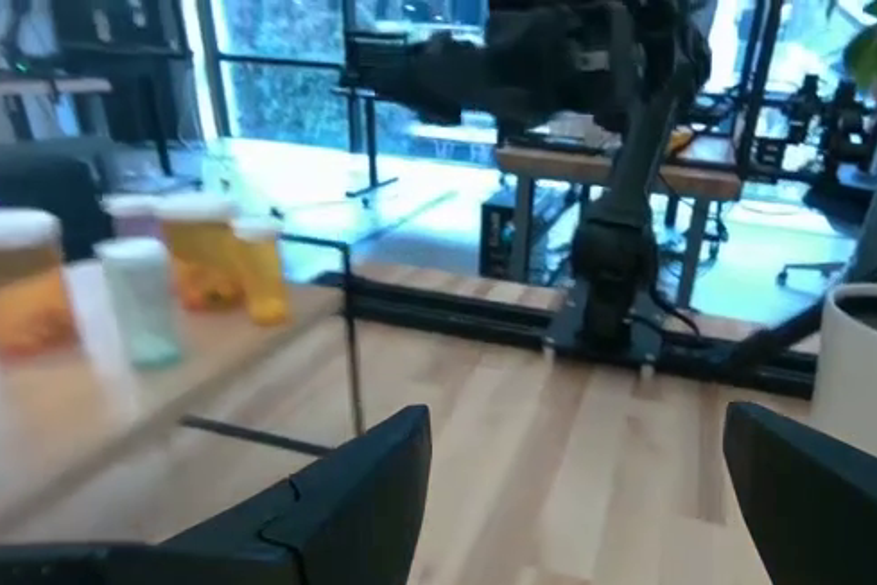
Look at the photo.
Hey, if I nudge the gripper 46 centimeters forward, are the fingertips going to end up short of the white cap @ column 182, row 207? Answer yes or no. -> no
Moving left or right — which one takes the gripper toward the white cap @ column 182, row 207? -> left
